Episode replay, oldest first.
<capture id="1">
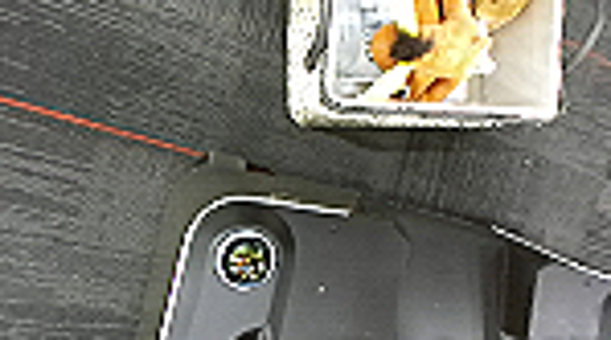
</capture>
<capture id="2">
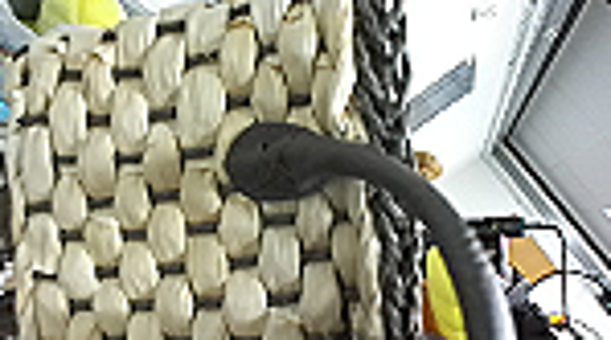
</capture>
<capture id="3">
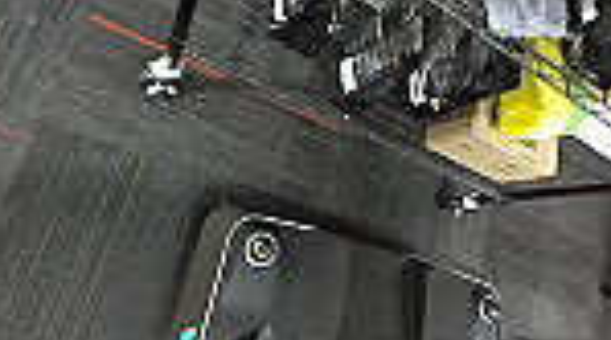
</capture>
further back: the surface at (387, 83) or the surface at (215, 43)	the surface at (215, 43)
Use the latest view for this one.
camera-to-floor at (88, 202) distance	29 inches
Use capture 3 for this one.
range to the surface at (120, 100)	31 inches
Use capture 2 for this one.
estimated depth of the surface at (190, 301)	6 inches
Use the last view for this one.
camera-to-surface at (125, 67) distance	32 inches
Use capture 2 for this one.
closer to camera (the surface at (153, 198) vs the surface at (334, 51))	the surface at (334, 51)
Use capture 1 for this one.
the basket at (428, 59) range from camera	20 inches
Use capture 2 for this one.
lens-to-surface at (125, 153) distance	6 inches
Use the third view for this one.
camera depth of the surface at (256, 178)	35 inches
